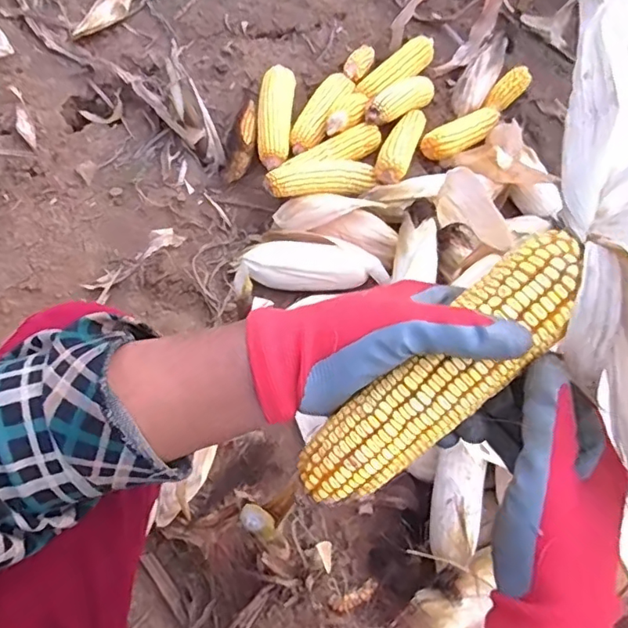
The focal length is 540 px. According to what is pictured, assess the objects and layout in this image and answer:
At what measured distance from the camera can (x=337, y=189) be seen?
2.859ft

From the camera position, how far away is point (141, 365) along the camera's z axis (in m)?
0.294

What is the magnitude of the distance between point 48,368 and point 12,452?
0.153 ft

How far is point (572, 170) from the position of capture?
0.304 m

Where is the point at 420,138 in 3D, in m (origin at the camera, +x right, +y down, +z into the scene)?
(0.188, -0.309, 0.957)

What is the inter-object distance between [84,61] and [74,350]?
0.989 m

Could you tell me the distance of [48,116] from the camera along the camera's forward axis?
1.005m

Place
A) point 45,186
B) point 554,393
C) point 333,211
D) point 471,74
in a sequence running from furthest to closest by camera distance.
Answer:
point 471,74 > point 45,186 > point 333,211 > point 554,393

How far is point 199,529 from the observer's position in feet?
2.249

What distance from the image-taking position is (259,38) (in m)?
1.082

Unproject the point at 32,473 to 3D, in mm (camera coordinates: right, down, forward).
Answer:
(-148, 84, 286)

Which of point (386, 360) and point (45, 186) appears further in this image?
point (45, 186)

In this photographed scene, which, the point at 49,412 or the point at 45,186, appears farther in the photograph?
the point at 45,186

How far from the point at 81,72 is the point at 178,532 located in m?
0.881

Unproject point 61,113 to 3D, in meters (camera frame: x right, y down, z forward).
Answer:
(-0.483, -0.383, 1.037)

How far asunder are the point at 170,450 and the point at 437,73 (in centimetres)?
98.9

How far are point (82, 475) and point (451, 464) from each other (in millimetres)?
481

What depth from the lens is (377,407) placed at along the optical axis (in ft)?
0.946

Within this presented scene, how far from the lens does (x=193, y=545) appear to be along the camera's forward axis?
69.2 centimetres

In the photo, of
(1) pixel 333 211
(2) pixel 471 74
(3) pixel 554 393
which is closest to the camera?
(3) pixel 554 393

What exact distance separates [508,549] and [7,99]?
3.598 feet

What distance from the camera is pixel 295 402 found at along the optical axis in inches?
11.86

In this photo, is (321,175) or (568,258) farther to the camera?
(321,175)
